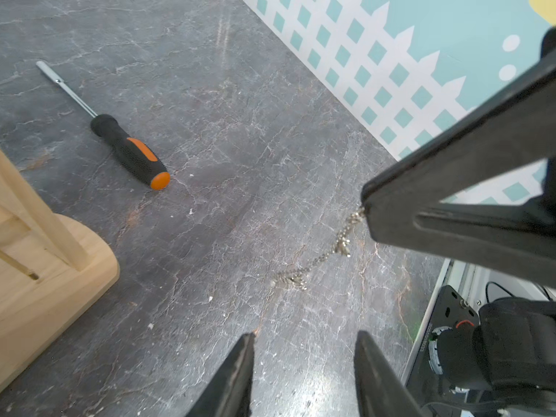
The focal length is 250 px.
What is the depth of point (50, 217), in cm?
15.3
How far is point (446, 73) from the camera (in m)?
0.435
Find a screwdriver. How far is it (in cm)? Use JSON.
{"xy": [137, 157], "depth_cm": 25.6}
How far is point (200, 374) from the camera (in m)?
0.219
